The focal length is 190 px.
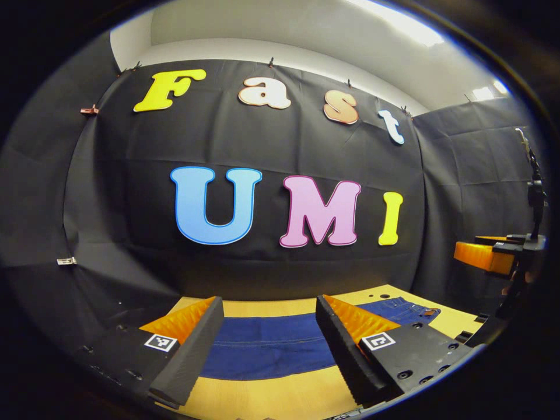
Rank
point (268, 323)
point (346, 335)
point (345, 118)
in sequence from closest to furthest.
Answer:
point (346, 335) < point (268, 323) < point (345, 118)

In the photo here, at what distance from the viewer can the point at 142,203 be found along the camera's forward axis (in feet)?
1.996

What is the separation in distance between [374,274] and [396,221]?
35.4 centimetres

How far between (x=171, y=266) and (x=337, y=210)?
0.791 metres

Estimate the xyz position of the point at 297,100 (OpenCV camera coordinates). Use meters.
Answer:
(0.094, -0.619, 0.776)

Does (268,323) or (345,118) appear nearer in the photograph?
(268,323)

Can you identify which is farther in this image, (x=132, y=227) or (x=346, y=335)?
(x=132, y=227)

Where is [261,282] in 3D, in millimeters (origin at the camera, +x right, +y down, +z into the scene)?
(-80, 371, 779)

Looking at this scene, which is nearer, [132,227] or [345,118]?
[132,227]

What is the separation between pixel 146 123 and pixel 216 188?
1.629ft

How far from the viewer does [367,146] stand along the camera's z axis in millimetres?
873

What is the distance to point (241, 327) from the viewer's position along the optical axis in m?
0.519

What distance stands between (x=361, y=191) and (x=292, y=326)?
2.456 ft

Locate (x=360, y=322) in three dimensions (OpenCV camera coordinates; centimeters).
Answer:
(5.2, 7.9, 8.9)

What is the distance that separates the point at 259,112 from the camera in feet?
2.401

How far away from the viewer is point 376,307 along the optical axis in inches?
25.03

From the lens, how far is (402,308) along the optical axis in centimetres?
57.0

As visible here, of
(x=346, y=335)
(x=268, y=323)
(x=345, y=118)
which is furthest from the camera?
(x=345, y=118)

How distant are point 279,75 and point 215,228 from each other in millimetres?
939

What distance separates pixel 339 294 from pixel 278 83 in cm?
129.3

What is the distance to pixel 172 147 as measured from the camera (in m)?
0.627

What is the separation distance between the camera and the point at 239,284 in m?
0.759

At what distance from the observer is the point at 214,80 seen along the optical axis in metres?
0.658
